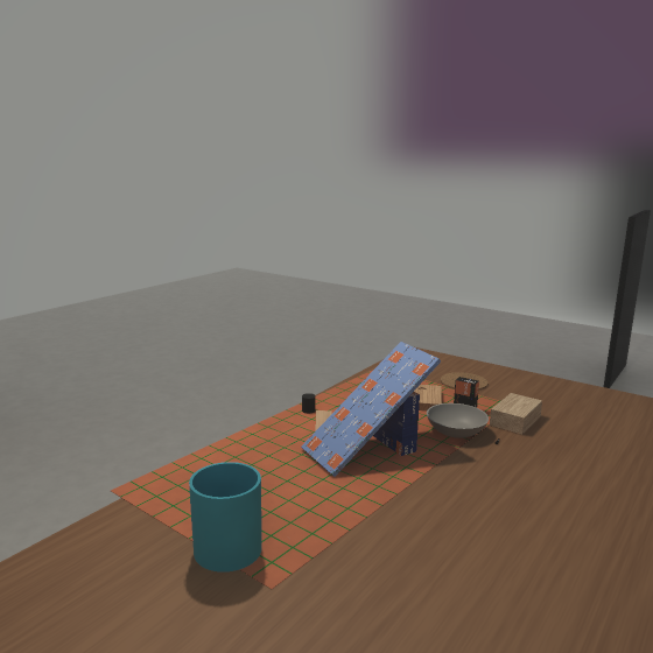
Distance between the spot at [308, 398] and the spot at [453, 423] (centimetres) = 26
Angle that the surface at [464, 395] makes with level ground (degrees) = 90
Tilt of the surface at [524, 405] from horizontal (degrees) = 0
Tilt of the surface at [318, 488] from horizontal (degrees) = 0
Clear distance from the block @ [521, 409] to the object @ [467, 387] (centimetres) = 4
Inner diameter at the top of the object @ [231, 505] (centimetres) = 8
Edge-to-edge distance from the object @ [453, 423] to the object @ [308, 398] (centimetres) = 21
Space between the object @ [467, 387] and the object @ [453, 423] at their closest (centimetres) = 3
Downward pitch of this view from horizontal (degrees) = 16
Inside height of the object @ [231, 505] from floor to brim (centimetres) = 9
